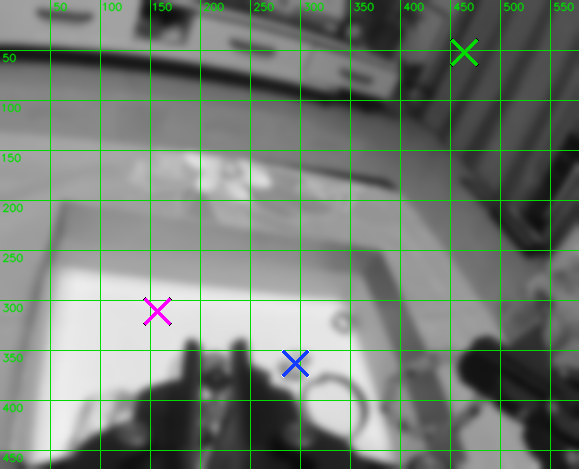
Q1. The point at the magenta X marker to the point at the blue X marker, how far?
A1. 0.12 meters

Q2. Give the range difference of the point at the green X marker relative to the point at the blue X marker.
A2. 2.15 meters

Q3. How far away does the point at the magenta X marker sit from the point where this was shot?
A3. 0.32 meters

